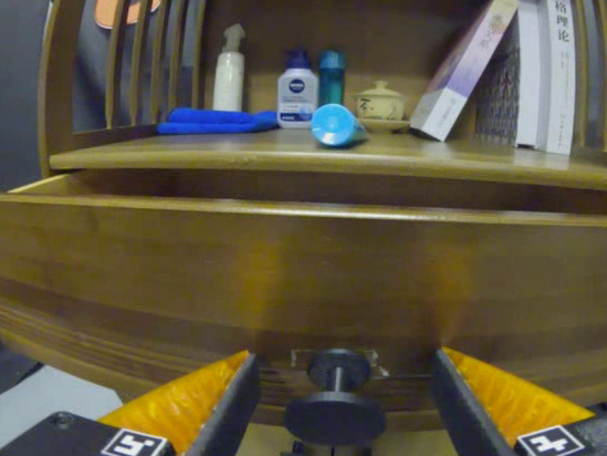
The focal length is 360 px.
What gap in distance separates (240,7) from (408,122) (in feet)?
1.202

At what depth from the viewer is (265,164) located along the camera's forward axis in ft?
0.725

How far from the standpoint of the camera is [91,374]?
0.596 feet

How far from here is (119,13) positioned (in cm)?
28.7

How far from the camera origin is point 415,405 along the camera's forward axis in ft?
0.493

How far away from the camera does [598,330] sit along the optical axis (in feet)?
0.414

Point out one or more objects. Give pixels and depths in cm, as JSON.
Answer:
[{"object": "drawer knob", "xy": [336, 416], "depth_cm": 10.8}, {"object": "small squat ceramic pot", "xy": [380, 104], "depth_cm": 44.1}, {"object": "folded blue cloth", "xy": [217, 122], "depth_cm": 42.0}, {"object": "slim white spray bottle", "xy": [228, 70], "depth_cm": 48.5}, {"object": "teal cylinder", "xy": [332, 78], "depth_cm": 48.4}, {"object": "desk", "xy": [359, 154], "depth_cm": 21.2}]

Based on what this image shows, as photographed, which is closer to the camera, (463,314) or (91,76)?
(463,314)

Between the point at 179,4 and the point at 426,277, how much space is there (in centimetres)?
54.0

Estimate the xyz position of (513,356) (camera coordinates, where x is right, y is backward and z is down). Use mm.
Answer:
(97, -137, 72)

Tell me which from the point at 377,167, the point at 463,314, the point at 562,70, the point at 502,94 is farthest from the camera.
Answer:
the point at 502,94

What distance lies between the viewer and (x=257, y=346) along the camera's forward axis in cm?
14.9

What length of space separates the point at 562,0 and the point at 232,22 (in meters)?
0.502

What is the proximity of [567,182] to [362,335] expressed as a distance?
183mm

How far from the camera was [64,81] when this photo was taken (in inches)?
9.55

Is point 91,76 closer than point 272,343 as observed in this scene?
No

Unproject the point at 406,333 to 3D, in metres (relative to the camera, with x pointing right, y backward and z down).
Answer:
(0.041, -0.137, 0.050)

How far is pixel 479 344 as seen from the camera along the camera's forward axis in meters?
0.136
